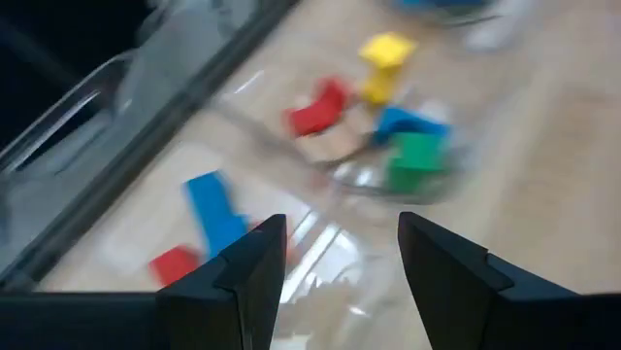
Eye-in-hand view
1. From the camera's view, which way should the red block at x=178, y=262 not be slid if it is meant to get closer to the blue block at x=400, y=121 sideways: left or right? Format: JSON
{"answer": "left"}
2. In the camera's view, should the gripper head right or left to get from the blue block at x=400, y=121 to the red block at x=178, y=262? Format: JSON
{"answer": "left"}
